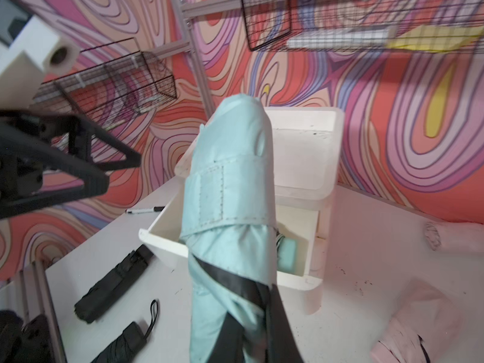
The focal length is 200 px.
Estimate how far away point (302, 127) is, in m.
0.413
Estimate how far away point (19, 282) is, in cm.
55.9
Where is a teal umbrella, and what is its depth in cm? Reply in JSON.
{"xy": [240, 327], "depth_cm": 7.0}
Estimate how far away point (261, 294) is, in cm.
8.1
